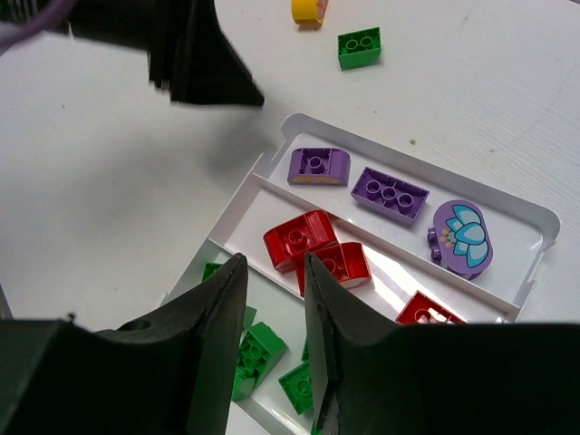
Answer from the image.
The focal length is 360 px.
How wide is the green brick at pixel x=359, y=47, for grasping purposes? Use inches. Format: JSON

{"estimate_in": 2}

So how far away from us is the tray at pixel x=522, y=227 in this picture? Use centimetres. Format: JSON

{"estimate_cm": 30}

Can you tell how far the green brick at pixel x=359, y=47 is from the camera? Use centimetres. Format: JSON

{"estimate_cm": 40}

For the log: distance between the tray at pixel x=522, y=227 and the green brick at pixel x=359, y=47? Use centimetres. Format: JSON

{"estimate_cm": 26}

